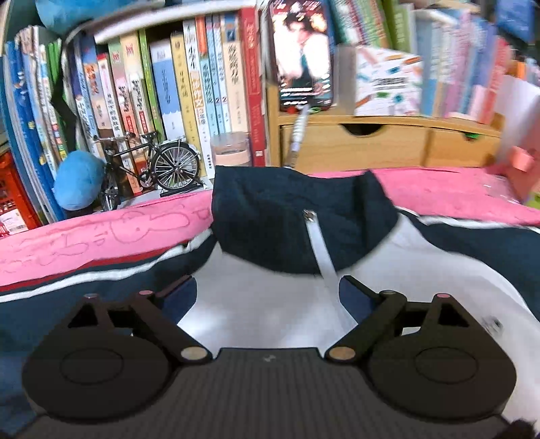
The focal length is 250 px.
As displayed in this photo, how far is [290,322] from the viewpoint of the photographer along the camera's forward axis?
0.178 meters

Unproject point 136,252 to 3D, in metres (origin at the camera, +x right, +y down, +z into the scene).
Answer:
(-0.142, 0.036, 0.242)

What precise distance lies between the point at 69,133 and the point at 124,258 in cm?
18.1

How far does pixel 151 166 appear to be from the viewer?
311mm

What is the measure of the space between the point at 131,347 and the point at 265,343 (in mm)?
126

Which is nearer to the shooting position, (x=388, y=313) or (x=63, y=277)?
(x=388, y=313)

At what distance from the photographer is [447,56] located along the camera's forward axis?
262mm

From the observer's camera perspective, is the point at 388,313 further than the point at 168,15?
No

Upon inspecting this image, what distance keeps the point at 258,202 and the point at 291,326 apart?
114mm

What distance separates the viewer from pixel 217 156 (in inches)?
11.82

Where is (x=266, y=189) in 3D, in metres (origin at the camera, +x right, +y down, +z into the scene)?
(-0.002, -0.028, 0.244)

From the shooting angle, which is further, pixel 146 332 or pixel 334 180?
pixel 334 180

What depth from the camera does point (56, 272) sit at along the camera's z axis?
8.43 inches

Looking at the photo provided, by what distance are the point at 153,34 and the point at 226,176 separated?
21.2 centimetres

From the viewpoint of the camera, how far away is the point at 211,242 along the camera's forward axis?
232 mm

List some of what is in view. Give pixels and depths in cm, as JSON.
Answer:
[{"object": "little model bicycle", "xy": [152, 165], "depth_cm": 31.1}, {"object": "pink blanket", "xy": [101, 232], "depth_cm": 26.2}, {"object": "phone", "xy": [301, 57], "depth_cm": 27.0}]

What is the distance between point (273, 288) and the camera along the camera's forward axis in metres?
0.201

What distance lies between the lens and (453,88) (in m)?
0.304
